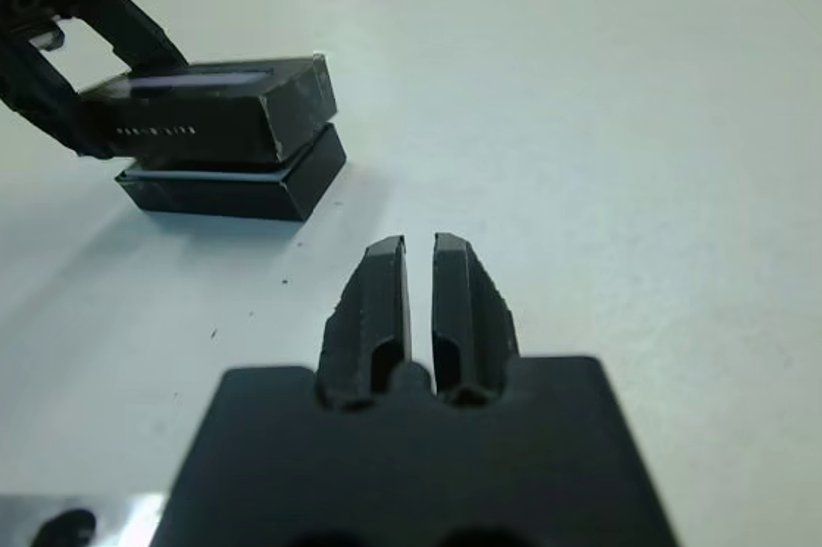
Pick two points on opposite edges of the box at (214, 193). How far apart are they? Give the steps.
Actual size ~ 10.9 cm
Opposite edges: (143, 209), (343, 166)
Size in pixels = sqrt((343 - 143)**2 + (209 - 166)**2) = 205 px
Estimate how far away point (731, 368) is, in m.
0.118
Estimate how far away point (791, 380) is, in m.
0.113
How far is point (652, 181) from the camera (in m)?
0.172
